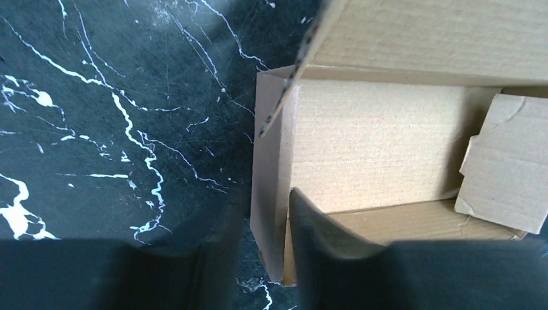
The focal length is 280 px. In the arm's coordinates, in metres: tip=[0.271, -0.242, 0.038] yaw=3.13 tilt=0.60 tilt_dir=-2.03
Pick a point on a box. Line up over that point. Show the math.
Box: at (411, 61)
Spot straight below the gripper: (264, 190)
Error right in the picture ≈ 0.052 m
Error up in the picture ≈ 0.067 m
Picture right, in the arm's axes = (cos(yaw), sin(yaw)) = (cos(3.13), sin(3.13)) = (-1.000, 0.012)
Picture up, in the arm's axes = (-sin(yaw), cos(yaw)) = (-0.012, -1.000)
Move = error right × picture right + error up × picture up = 0.052 × (-1.000, 0.012) + 0.067 × (-0.012, -1.000) = (-0.053, -0.066) m
Goal = tip + move = (0.271, -0.242) + (-0.053, -0.066) = (0.218, -0.308) m
Length of the move = √((-0.053)² + (-0.066)²) = 0.085 m
Lined up already (within 0.02 m)? 0.085 ≥ 0.02, so no
